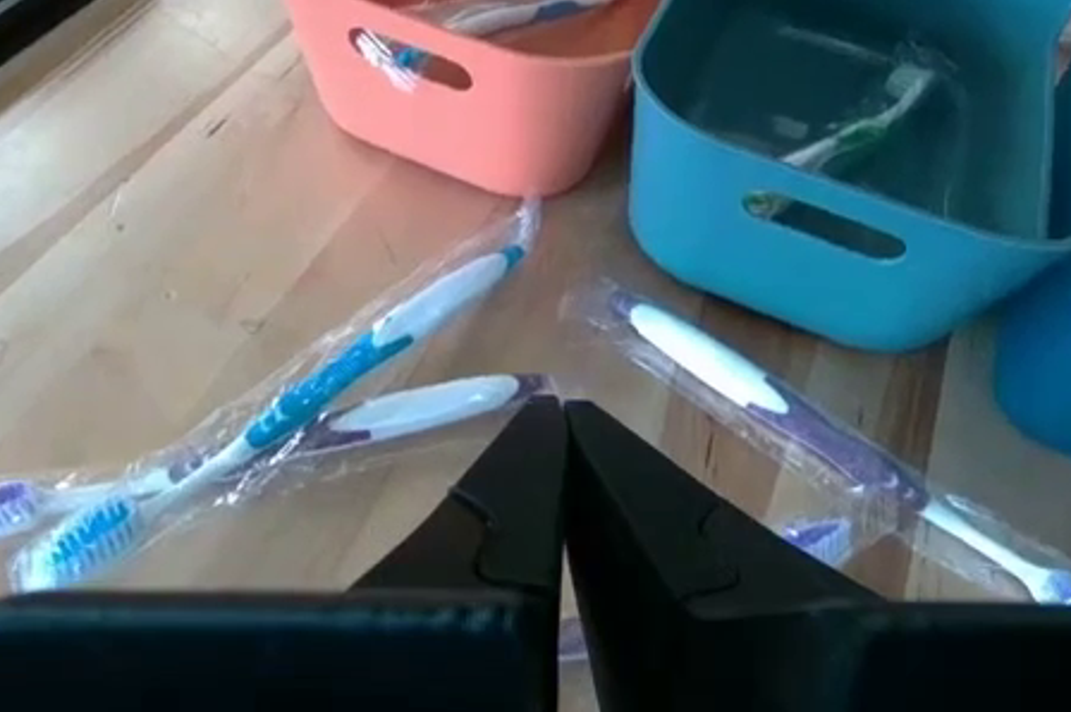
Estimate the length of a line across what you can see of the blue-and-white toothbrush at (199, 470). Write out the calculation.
Physical span ≈ 18.2 cm
Edge pixels: (16, 588), (505, 274)
Apparent span = sqrt((505 - 16)^2 + (588 - 274)^2) = 581 px
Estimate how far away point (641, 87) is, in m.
0.24
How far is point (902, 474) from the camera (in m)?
0.25
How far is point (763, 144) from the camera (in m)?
0.34
